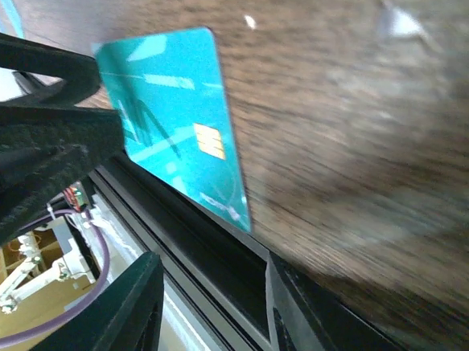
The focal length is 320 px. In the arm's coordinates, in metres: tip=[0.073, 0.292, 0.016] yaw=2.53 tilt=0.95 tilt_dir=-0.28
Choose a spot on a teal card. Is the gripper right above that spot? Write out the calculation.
Teal card: pixel (162, 78)
Going straight down, the gripper lands at: (236, 256)
Error right in the picture ~ -0.036 m
Error up in the picture ~ 0.047 m
Picture right, in the arm's axes = (cos(yaw), sin(yaw)) = (cos(2.53), sin(2.53)) = (-0.819, 0.574)
Picture up, in the arm's axes = (-sin(yaw), cos(yaw)) = (-0.574, -0.819)
Move = error right * picture right + error up * picture up = -0.036 * (-0.819, 0.574) + 0.047 * (-0.574, -0.819) = (0.003, -0.059) m
Target = tip + move = (0.073, 0.292) + (0.003, -0.059) = (0.076, 0.233) m
Distance to move = sqrt(0.003**2 + (-0.059)**2) = 0.059 m
Lined up (within 0.02 m)? 0.059 >= 0.02, so no
